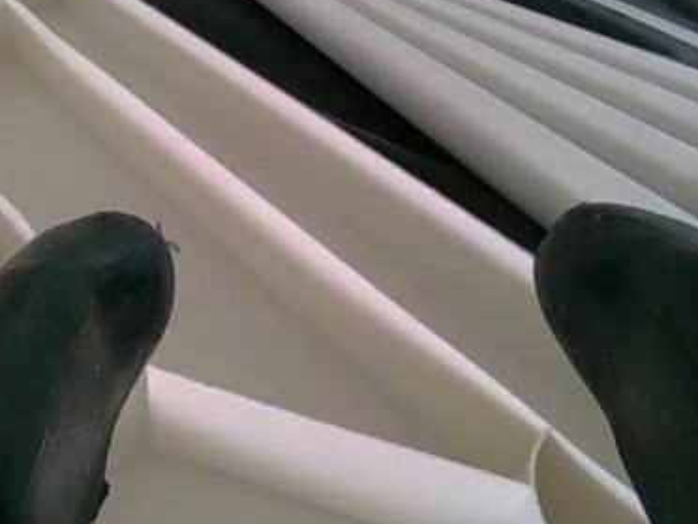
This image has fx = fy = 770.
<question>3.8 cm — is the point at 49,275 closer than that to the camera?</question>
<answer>No.</answer>
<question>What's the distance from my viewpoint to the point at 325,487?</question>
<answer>21 cm.</answer>
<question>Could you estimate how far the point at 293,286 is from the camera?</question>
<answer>27 cm.</answer>
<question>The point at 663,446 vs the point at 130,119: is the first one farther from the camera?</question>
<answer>No.</answer>
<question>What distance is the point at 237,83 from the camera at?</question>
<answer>33 cm.</answer>
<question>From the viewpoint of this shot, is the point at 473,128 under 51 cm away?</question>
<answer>Yes.</answer>
